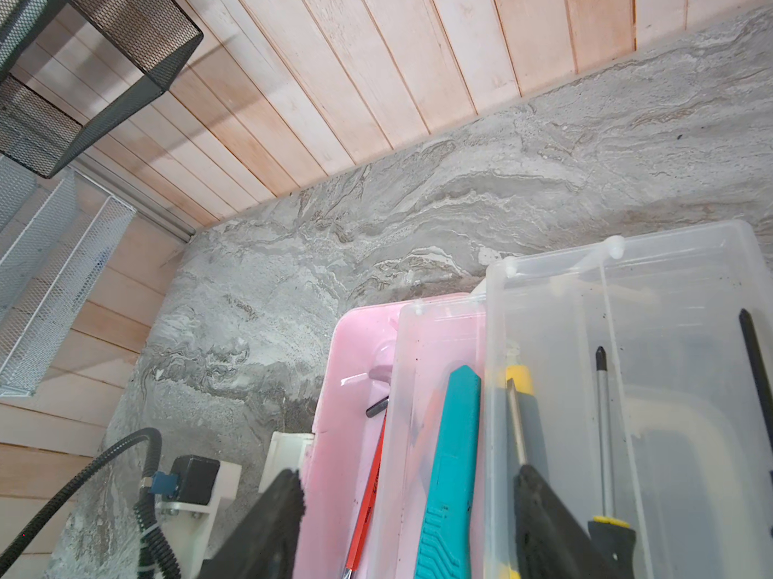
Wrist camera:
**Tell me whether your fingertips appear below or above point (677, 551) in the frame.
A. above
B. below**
A.

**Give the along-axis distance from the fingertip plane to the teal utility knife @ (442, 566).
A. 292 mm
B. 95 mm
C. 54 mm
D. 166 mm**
C.

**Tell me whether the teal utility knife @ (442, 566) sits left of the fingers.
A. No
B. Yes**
A.

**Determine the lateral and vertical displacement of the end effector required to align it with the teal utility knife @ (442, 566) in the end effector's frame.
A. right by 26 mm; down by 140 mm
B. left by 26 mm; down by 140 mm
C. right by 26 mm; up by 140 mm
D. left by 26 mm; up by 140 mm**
A.

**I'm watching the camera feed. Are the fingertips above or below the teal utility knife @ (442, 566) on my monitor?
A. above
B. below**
A.

